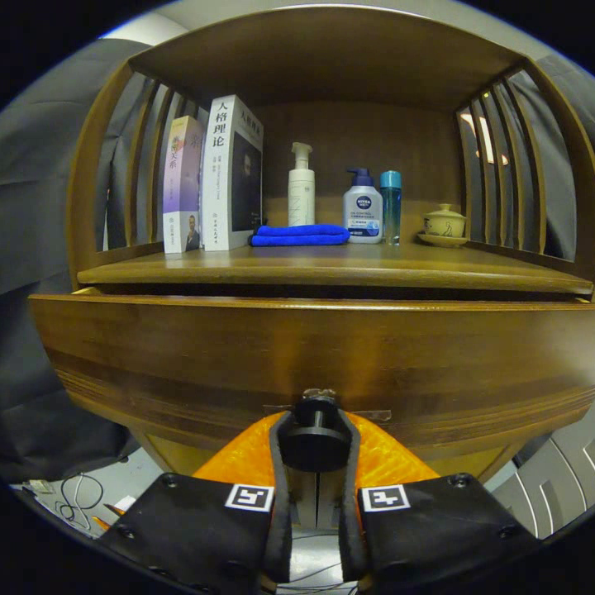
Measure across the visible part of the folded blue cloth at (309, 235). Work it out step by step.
Actual size ≈ 13.4 cm
Edge pixels: (252, 237), (349, 234)
Size in pixels = √((349 - 252)² + (237 - 234)²) = 97 px
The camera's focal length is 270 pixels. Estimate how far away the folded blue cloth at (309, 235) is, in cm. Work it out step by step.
Depth = focal length · actual size / size in pixels = 270 · 13.4 / 97 = 37.3 cm
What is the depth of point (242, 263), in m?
0.211
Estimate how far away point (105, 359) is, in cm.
15.1
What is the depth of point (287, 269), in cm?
18.7
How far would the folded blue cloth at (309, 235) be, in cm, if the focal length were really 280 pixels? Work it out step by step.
Depth = focal length · actual size / size in pixels = 280 · 13.4 / 97 = 38.7 cm
